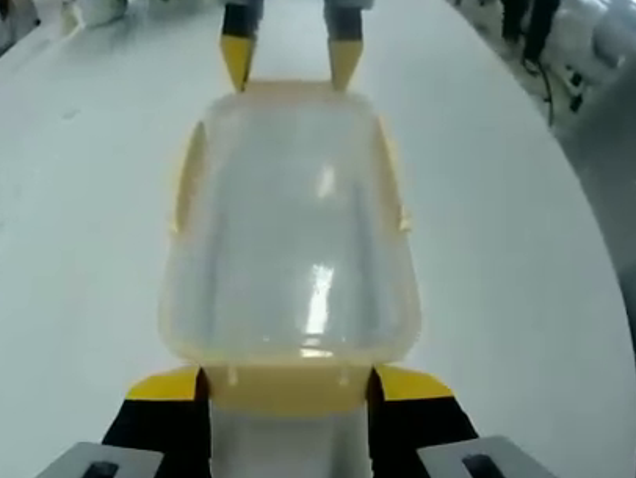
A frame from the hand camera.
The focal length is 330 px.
If you measured straight from point [364, 414] to the white table located at [10, 229] with a ruler, what would you get? Round it.
The distance from point [364, 414] to the white table located at [10, 229] is 34 centimetres.
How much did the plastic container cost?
Can't tell from the photo
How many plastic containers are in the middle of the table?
Just one
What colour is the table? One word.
White
